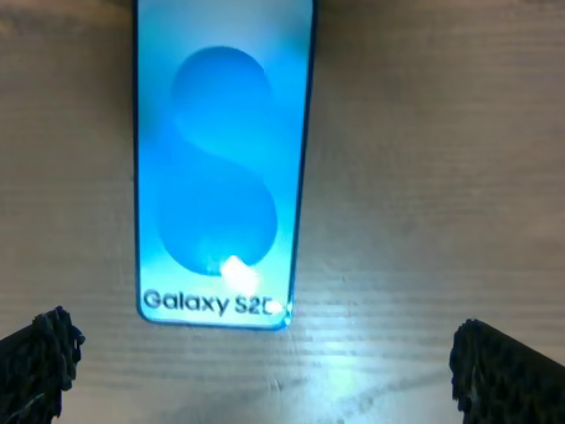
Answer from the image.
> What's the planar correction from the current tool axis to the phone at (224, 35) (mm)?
left 15 mm, up 61 mm
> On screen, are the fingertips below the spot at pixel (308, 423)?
no
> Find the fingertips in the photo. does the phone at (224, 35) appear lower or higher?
higher
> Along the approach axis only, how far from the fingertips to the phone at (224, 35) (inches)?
about 4.1 in
